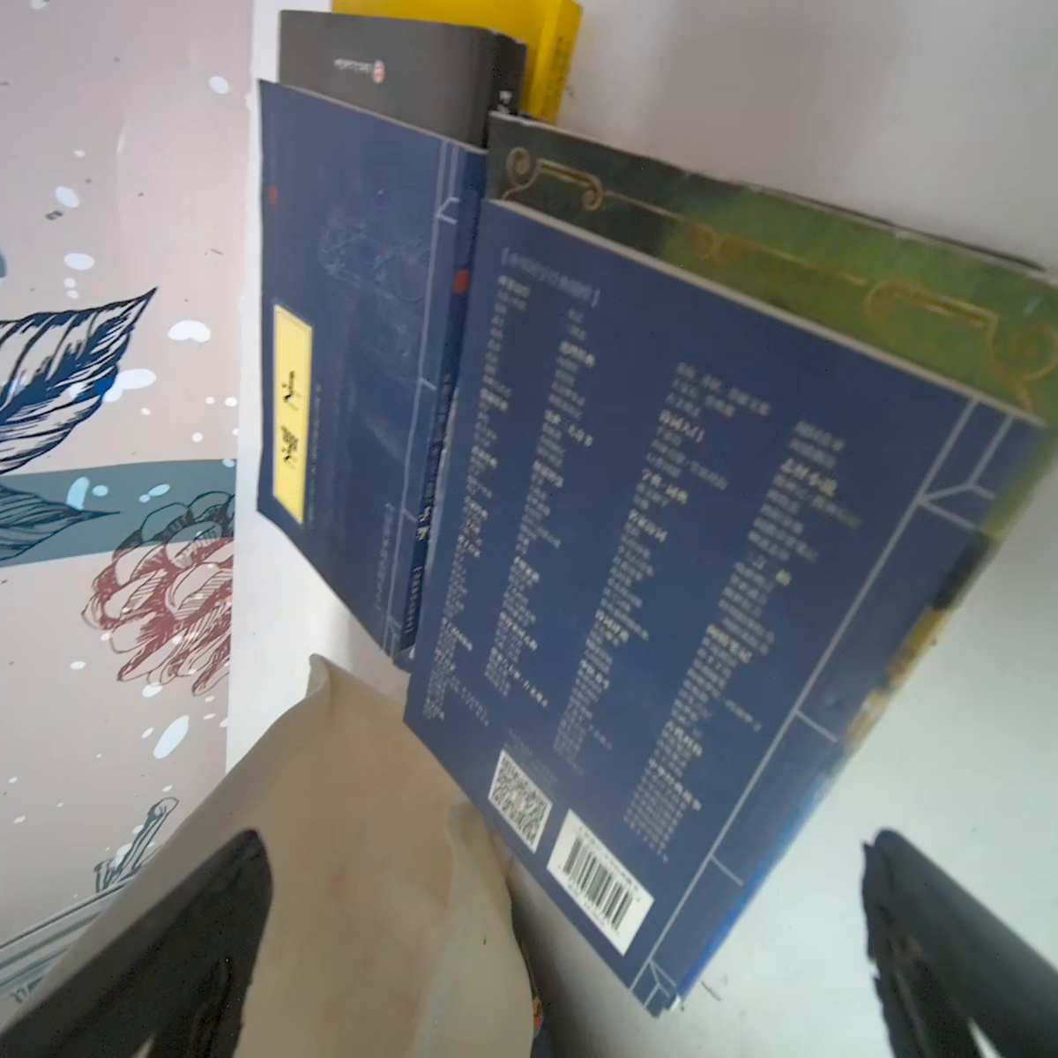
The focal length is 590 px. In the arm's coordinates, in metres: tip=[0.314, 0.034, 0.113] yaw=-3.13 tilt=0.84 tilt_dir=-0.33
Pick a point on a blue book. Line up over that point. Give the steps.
Blue book: pixel (721, 490)
Going straight down, the gripper lands at: (752, 727)
Error right in the picture ≈ -0.009 m
Error up in the picture ≈ 0.049 m
Picture right, in the arm's axes = (cos(yaw), sin(yaw)) = (cos(-3.13), sin(-3.13)) = (-1.000, -0.012)
Picture up, in the arm's axes = (-sin(yaw), cos(yaw)) = (0.012, -1.000)
Move = error right × picture right + error up × picture up = -0.009 × (-1.000, -0.012) + 0.049 × (0.012, -1.000) = (0.010, -0.049) m
Goal = tip + move = (0.314, 0.034) + (0.010, -0.049) = (0.324, -0.015) m
Length of the move = √(0.010² + (-0.049)²) = 0.050 m
Lined up before moving (within 0.02 m)? 0.050 ≥ 0.02, so no
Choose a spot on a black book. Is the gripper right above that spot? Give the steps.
Black book: pixel (427, 75)
Going straight down, the gripper lands at: (752, 727)
Error right in the picture ≈ -0.125 m
Error up in the picture ≈ 0.158 m
Picture right, in the arm's axes = (cos(yaw), sin(yaw)) = (cos(-3.13), sin(-3.13)) = (-1.000, -0.012)
Picture up, in the arm's axes = (-sin(yaw), cos(yaw)) = (0.012, -1.000)
Move = error right × picture right + error up × picture up = -0.125 × (-1.000, -0.012) + 0.158 × (0.012, -1.000) = (0.127, -0.157) m
Goal = tip + move = (0.314, 0.034) + (0.127, -0.157) = (0.441, -0.123) m
Length of the move = √(0.127² + (-0.157)²) = 0.202 m
Lined up (within 0.02 m)? 0.202 ≥ 0.02, so no
